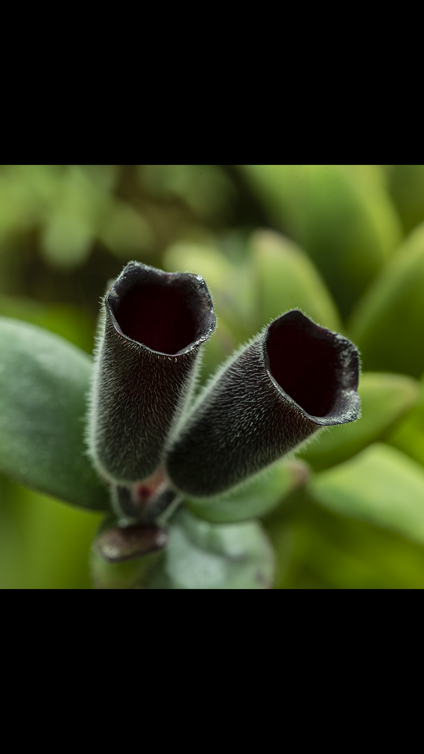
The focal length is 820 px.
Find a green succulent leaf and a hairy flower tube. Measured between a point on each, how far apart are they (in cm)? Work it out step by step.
Green succulent leaf: pixel (333, 219), depth ≈ 13.4 cm
Hairy flower tube: pixel (145, 375), depth ≈ 7.0 cm
Difference in the image plane ≈ 3.6 cm
Depth difference = 13.4 - 7.0 = 6.4 cm
Distance = sqrt(difference in the image plane^2 + depth difference^2) = sqrt(3.6^2 + 6.4^2) = 7.3 cm
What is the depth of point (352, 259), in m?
0.134
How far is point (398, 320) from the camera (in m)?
0.122
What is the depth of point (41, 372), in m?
0.091
